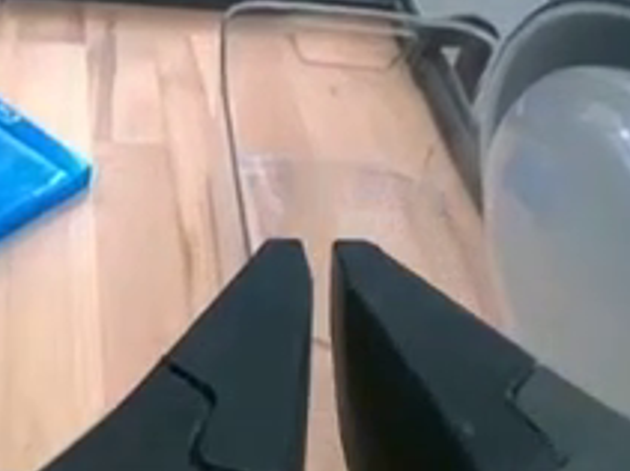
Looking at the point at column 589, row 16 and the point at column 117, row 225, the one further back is the point at column 117, row 225.
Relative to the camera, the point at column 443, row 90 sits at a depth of 0.698 m.
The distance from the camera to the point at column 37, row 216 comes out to 0.526 m.
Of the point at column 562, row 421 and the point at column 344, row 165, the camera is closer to the point at column 562, row 421.
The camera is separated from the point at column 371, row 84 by 0.698 m.
